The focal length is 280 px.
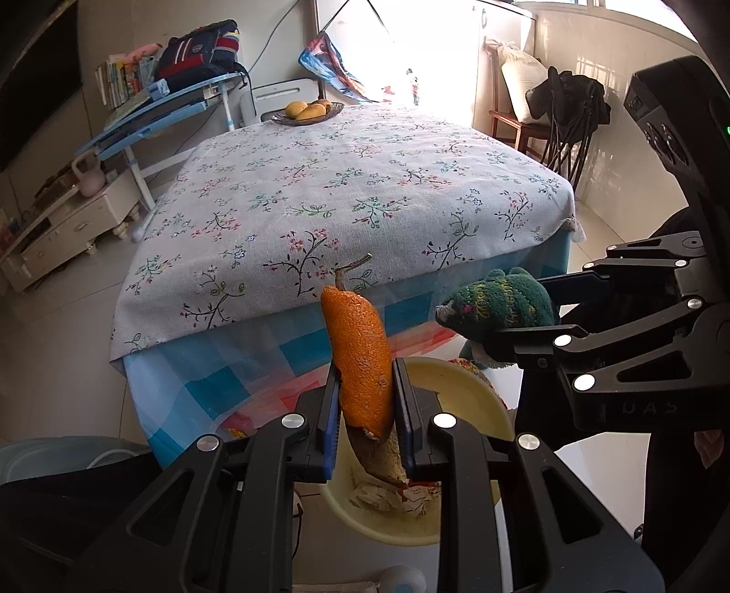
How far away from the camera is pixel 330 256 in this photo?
201 mm

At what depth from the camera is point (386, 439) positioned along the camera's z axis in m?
0.089

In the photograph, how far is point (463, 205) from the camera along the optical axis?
0.219 metres

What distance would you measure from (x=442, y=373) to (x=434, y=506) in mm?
205

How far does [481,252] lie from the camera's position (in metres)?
0.240

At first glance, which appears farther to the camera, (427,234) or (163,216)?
(163,216)

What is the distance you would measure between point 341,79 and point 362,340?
1264 mm

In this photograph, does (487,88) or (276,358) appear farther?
(487,88)

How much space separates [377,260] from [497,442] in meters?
0.161

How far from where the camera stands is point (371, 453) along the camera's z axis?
86 millimetres

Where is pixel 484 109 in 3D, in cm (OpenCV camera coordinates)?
(65.4, -101.4, 117.9)

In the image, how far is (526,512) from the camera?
0.042m

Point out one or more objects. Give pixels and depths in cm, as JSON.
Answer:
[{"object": "pale yellow bin", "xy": [474, 401], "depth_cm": 31.6}, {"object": "fruit bowl", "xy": [308, 111], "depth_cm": 43.4}, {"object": "floral cloth", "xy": [347, 191], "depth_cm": 24.8}, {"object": "blue desk", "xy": [160, 104], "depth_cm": 63.3}]

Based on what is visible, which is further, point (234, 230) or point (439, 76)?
point (439, 76)

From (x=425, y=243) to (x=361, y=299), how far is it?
4.32 inches

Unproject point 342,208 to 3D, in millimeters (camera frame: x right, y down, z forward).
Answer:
(-17, -72, 223)

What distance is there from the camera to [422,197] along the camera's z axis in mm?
227

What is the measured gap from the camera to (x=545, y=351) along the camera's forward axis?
3.75 inches
